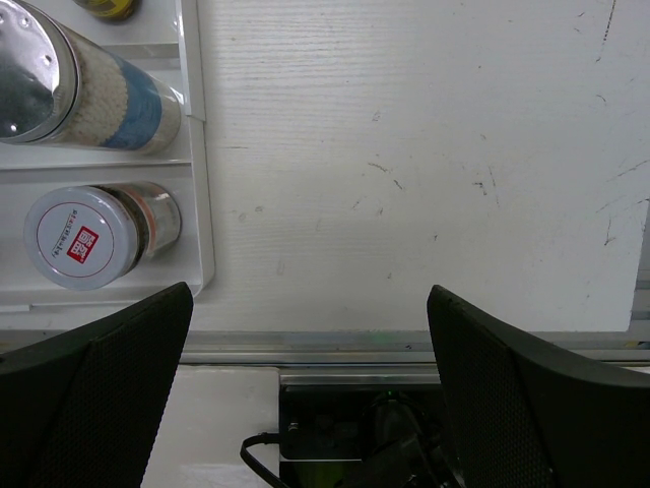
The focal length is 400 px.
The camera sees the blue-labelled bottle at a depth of 18.8 centimetres.
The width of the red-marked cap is 6.2 centimetres.
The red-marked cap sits 22.8 centimetres from the camera.
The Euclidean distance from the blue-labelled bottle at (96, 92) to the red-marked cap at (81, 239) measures 8.6 centimetres.
